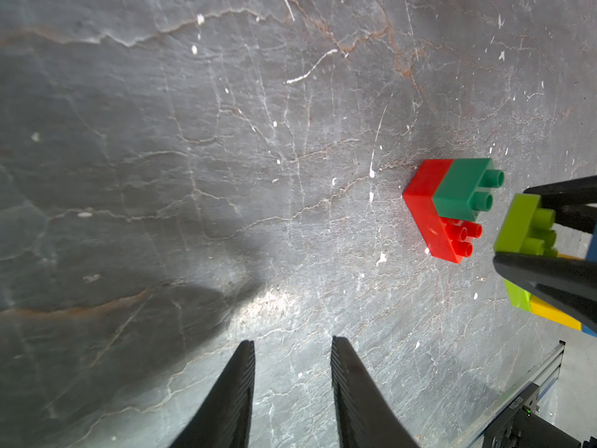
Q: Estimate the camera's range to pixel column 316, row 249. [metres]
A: 0.128m
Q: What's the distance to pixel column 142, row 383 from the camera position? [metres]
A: 0.092m
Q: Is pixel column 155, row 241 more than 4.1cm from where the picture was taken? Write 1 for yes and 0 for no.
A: 1
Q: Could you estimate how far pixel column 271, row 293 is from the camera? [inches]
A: 4.6in
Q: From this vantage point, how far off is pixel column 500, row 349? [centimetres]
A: 32.4cm
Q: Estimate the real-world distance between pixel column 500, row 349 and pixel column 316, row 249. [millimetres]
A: 340mm
